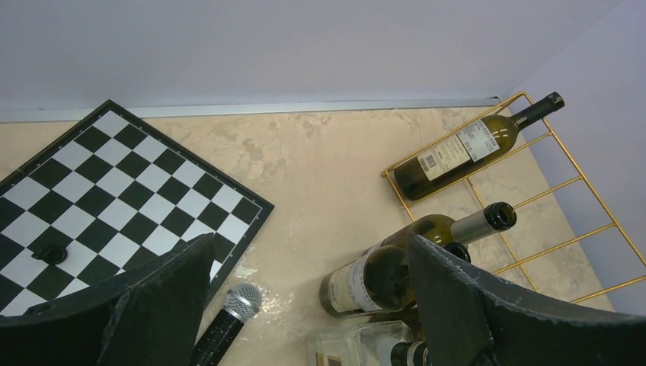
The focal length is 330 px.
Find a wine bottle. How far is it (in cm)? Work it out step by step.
Position in the image: (483, 141)
Endpoints: (470, 124), (490, 161)
Apparent size = sqrt((490 - 470)**2 + (161 - 124)**2) = 42 px
True size ~ 7.2 cm
Depth = focal length * true size / apparent size = 330 * 7.2 / 42 = 56.6 cm
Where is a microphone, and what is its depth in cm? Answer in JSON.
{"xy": [243, 299], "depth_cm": 43.6}
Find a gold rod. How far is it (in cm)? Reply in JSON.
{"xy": [606, 226], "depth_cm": 52.4}
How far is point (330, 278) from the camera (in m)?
0.487
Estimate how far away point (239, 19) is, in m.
0.462
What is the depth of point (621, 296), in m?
0.709
